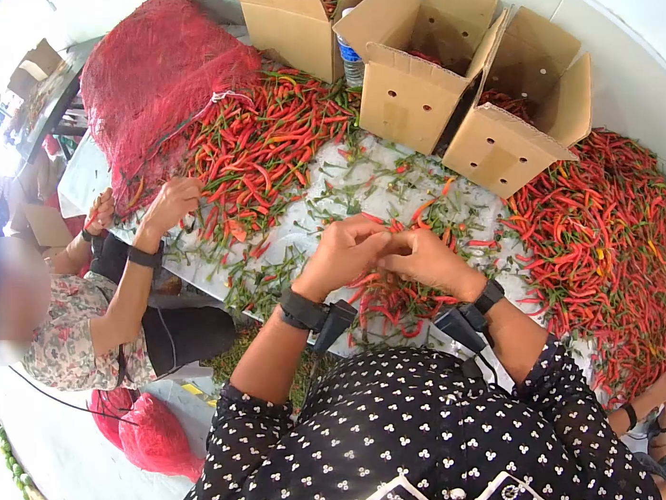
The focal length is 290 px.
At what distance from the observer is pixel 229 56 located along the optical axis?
0.527m

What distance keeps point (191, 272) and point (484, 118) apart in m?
0.552

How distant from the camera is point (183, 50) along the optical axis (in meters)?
0.538

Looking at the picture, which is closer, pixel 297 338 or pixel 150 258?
pixel 297 338

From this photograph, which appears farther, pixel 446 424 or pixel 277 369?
pixel 277 369

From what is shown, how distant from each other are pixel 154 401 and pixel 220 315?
2.405 feet

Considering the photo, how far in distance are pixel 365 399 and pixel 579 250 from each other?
0.470 meters

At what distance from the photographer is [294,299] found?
331mm

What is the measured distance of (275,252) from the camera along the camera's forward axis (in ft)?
1.663

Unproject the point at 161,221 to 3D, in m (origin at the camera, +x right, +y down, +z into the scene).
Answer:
(-0.299, -0.050, 0.444)

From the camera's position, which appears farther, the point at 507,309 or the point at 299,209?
the point at 299,209

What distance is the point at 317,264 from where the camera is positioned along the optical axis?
1.119ft

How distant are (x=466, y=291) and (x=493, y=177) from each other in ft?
0.852

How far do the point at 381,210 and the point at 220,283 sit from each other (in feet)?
1.038

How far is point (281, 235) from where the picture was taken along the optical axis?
1.682ft

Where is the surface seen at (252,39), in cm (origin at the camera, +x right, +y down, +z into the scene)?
(-20.9, -50.3, 55.2)

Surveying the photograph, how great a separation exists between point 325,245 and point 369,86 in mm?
270

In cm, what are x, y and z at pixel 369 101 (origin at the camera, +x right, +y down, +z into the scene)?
(5.6, -25.2, 44.7)

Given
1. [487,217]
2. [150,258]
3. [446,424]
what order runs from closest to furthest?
[446,424] → [150,258] → [487,217]

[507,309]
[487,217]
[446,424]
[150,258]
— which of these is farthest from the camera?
[487,217]

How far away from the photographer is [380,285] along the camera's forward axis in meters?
0.464

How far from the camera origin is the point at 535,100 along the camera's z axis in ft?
1.512

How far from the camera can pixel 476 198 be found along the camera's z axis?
19.95 inches
